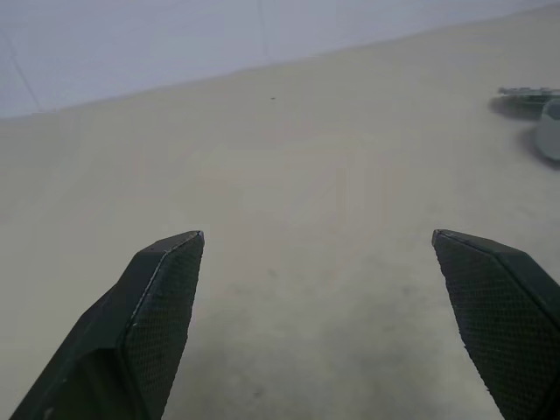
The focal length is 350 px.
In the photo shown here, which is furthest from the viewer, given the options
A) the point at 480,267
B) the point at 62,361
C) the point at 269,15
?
the point at 269,15

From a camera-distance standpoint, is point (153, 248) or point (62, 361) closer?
point (62, 361)

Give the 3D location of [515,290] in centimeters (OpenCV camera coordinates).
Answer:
(4.5, 1.5, 6.6)

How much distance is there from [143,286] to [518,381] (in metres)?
0.074

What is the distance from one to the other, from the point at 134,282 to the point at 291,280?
12.0cm

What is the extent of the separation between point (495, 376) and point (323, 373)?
0.264 ft

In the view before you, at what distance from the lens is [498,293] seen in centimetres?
7.1

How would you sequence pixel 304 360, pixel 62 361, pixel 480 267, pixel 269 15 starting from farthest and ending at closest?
1. pixel 269 15
2. pixel 304 360
3. pixel 480 267
4. pixel 62 361

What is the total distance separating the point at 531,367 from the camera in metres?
0.062

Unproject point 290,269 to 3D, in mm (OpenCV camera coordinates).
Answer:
(6, 31, 187)

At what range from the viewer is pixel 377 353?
14.1 cm

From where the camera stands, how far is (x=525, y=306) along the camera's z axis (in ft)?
0.207

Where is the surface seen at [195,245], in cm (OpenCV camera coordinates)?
(-2.3, 0.9, 9.5)

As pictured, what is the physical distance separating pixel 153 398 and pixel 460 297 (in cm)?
7.5

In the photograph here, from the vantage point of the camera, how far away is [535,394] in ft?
0.205

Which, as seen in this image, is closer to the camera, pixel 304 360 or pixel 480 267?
pixel 480 267

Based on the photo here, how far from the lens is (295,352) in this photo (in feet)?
0.493

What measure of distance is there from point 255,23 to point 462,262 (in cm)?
54.2

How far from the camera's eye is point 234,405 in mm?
135

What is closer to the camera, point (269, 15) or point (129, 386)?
point (129, 386)

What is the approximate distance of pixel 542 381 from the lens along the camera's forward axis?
0.200 ft

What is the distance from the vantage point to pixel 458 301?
0.089 meters
